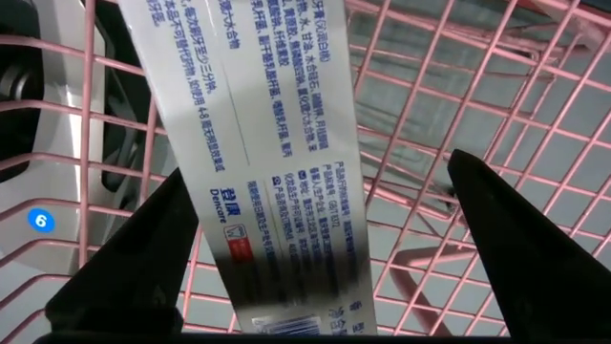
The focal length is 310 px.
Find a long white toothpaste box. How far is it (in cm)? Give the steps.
Location: (267, 191)
Edges: (181, 174), (359, 155)
Span in pixels = √((359 − 181)² + (174 − 155)²) = 179 px
Real span ≈ 4.2 cm
Distance = focal length × real span ÷ span in pixels = 310 × 4.2 ÷ 179 = 7.3 cm
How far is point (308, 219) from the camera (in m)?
0.08
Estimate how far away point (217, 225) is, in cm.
7.9
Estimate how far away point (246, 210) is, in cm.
7.8
